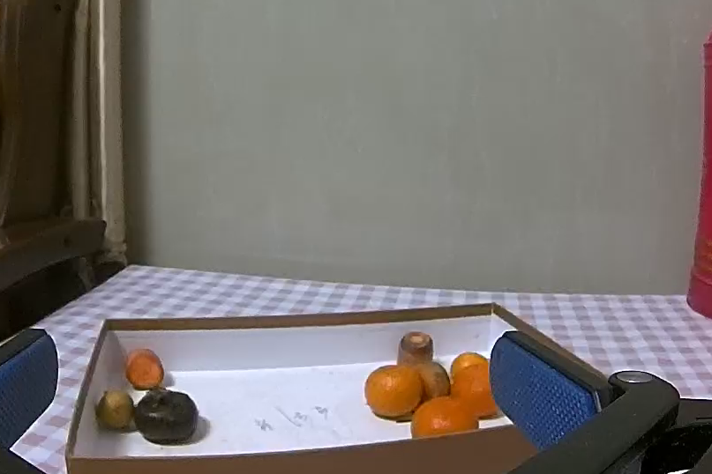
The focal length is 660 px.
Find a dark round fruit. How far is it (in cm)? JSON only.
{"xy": [166, 417], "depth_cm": 39.1}
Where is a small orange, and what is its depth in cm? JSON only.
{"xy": [391, 389], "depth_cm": 42.1}
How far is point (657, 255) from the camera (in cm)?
70.2
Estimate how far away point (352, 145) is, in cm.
80.2
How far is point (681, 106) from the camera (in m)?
0.68
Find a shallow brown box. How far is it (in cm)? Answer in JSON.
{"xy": [249, 374], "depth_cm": 50.5}
